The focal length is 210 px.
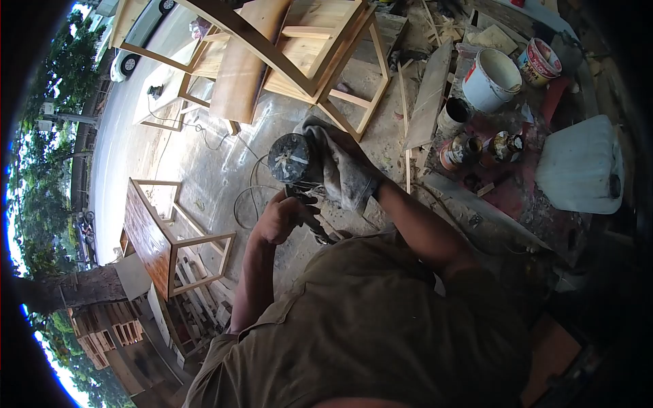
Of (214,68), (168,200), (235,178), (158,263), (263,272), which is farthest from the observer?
(168,200)

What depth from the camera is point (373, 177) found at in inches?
13.09

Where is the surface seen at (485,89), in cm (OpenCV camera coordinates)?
(49.7, -36.0, 44.9)

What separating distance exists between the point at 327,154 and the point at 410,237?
21.5 centimetres

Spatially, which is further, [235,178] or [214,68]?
[235,178]

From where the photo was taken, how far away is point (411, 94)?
1.226m

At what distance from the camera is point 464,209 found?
1265 millimetres

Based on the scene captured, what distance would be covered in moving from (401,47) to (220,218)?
216.8cm

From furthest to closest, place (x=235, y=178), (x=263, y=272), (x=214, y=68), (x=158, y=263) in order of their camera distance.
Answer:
1. (x=235, y=178)
2. (x=158, y=263)
3. (x=214, y=68)
4. (x=263, y=272)

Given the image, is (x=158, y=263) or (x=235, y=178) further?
(x=235, y=178)

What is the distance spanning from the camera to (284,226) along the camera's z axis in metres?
0.384

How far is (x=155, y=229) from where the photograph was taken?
113.2 cm

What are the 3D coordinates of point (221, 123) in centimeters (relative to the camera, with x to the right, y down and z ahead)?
(-109.2, -80.2, 180.4)

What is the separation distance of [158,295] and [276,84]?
2284 mm

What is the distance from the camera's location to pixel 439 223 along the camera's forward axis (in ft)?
1.120

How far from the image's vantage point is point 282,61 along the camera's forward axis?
496 mm

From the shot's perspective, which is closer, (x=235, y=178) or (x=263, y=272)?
(x=263, y=272)

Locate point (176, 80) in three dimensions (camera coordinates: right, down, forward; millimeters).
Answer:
(-1189, -953, 1085)

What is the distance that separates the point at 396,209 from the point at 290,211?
0.640 ft

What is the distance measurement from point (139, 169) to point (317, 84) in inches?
147.42

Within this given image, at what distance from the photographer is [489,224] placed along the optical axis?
1228 mm

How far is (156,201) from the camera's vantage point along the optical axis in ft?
7.227

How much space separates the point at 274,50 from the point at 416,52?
1.254 metres
